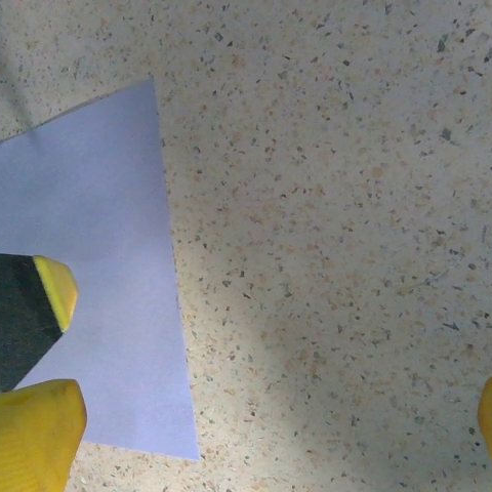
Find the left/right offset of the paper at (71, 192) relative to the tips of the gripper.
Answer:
In the left-right direction, the paper at (71, 192) is displaced from the claw by 12 cm to the left.
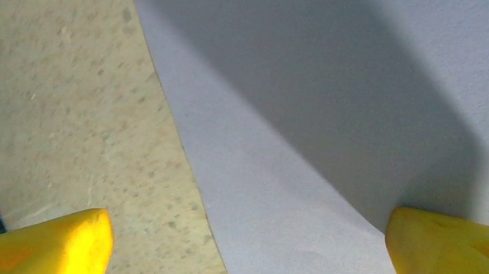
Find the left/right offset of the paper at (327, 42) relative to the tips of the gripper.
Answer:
In the left-right direction, the paper at (327, 42) is displaced from the claw by 2 cm to the right.
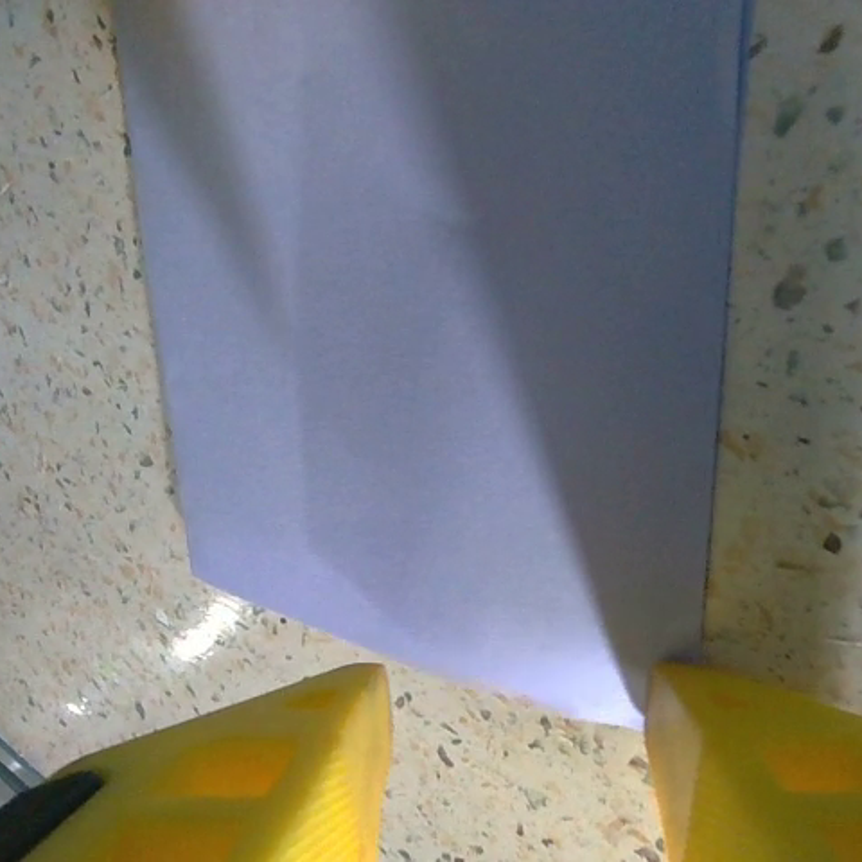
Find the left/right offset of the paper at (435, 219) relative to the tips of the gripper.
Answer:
In the left-right direction, the paper at (435, 219) is displaced from the claw by 1 cm to the left.
